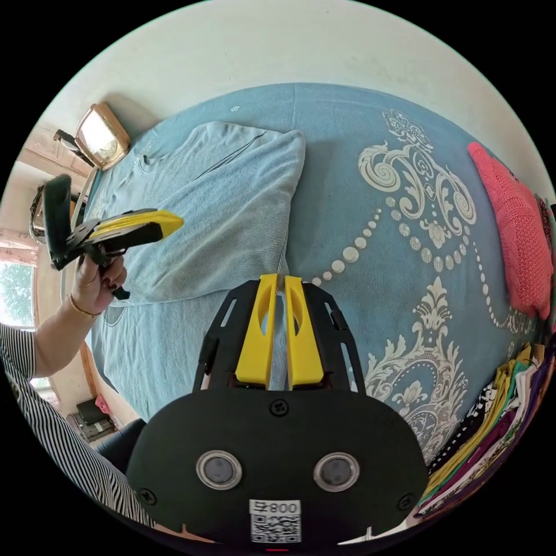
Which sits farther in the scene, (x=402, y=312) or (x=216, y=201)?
(x=216, y=201)

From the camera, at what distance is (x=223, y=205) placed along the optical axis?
25.8 cm

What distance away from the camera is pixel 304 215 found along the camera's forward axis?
0.235 m

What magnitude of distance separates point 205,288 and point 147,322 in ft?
0.650

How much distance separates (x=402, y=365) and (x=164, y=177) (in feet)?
2.107

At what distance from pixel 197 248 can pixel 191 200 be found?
110 millimetres

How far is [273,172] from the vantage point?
23.1 cm

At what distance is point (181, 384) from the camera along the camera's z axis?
0.839 ft

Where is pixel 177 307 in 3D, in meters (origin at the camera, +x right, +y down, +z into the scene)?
(-0.194, 0.048, 0.269)

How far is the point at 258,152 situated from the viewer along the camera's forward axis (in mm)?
235

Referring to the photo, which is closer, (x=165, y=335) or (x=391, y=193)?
(x=391, y=193)

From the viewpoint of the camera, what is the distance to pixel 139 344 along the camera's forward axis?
29.4 centimetres

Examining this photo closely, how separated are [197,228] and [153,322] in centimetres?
22.5

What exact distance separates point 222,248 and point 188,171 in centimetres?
23.3

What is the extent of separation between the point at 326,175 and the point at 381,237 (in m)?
0.134

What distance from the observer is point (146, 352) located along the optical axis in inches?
11.26

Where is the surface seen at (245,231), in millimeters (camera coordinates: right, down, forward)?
(-55, -78, 242)

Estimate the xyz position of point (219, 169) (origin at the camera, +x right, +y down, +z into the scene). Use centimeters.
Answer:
(-11.7, -21.5, 25.6)

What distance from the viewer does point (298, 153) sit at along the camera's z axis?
0.223 metres

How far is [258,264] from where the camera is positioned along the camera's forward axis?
0.747 feet
